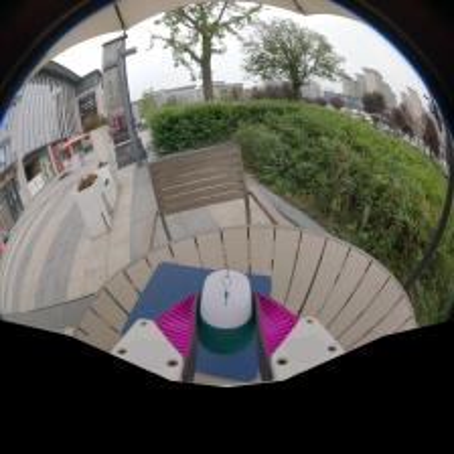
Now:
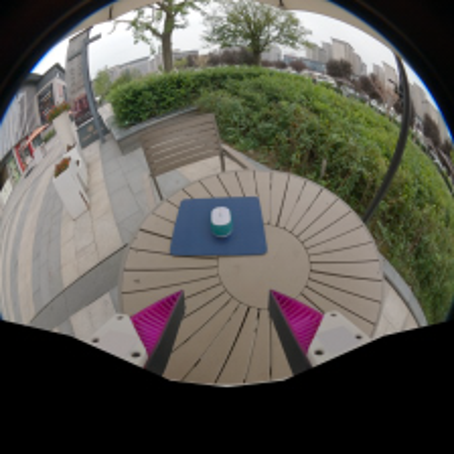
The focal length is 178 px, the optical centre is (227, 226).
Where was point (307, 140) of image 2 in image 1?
[349, 183]
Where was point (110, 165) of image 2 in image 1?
[140, 191]
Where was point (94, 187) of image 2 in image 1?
[119, 210]
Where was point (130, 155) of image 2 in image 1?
hidden
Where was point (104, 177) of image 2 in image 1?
[131, 202]
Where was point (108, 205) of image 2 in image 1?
[128, 233]
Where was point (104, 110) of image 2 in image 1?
[144, 133]
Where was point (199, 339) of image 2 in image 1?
out of view
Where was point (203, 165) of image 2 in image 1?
[234, 205]
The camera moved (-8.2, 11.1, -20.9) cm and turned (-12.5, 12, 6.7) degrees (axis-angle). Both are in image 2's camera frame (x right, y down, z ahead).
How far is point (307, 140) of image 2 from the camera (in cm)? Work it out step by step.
Same point in image 1: (349, 183)
Lens distortion: too large to triangulate
Estimated depth ≈ 155.4 cm
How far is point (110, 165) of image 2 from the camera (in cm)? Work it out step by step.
Same point in image 1: (140, 191)
Lens distortion: too large to triangulate
Estimated depth ≈ 228.5 cm
